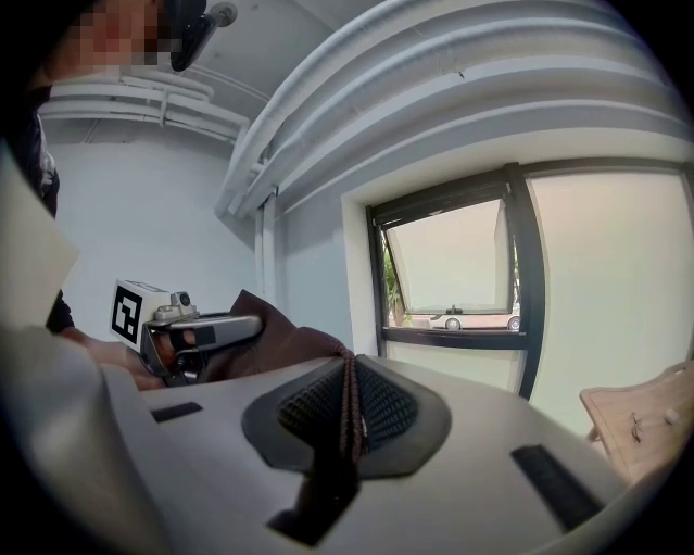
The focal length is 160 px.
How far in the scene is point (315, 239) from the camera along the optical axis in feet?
3.698

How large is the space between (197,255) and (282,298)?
87.0 cm

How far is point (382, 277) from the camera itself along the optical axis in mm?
1119

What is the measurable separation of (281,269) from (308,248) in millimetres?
447

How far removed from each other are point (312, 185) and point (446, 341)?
4.587 feet

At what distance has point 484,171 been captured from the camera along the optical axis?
2.080 ft

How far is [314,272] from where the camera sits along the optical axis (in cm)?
114.2

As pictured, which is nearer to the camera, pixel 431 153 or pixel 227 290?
pixel 431 153

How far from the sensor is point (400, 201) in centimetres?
99.8

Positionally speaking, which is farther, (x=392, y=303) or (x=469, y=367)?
(x=392, y=303)

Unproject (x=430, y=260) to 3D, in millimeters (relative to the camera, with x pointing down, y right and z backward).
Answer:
(-125, 604, -1108)

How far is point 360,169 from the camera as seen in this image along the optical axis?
858 mm

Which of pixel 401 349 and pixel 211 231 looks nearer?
pixel 401 349

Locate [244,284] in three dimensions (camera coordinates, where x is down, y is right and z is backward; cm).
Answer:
(6.4, -99.0, -145.0)

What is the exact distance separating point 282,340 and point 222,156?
83.94 inches

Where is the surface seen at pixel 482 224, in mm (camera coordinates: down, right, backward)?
(-328, 837, -814)

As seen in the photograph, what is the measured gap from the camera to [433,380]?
0.225 ft

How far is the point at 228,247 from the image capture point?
1.359 meters

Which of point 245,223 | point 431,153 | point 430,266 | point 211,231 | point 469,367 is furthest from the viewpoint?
point 245,223

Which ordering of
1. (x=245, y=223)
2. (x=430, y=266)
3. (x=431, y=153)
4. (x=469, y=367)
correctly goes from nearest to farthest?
1. (x=431, y=153)
2. (x=469, y=367)
3. (x=430, y=266)
4. (x=245, y=223)

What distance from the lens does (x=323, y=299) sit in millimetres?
1088

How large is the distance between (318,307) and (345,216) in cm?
63.4

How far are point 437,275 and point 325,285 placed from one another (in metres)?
0.802
